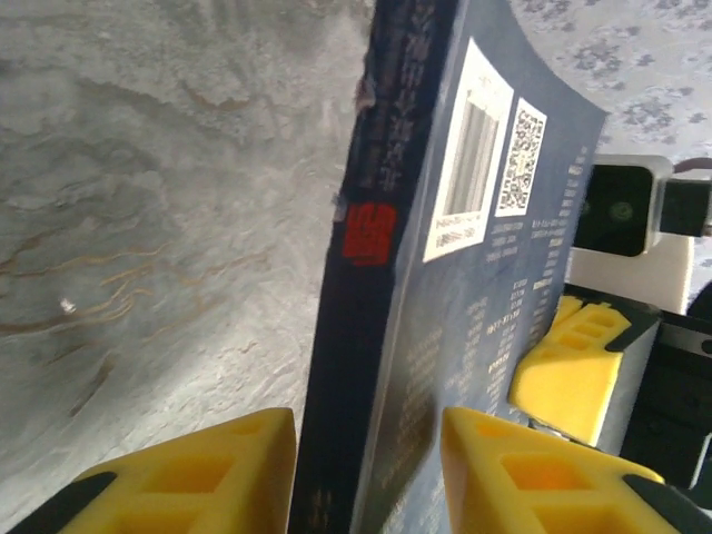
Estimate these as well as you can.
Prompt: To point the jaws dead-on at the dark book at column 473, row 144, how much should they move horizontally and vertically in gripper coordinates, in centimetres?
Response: Go 1.7 centimetres right and 5.9 centimetres up.

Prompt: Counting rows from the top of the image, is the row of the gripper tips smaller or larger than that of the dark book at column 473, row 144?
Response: The row number is larger for the gripper tips.

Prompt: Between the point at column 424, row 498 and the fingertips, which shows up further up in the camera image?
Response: The fingertips are further up in the camera image.

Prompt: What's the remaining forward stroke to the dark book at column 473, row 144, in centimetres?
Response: Around 0.5 centimetres to go.

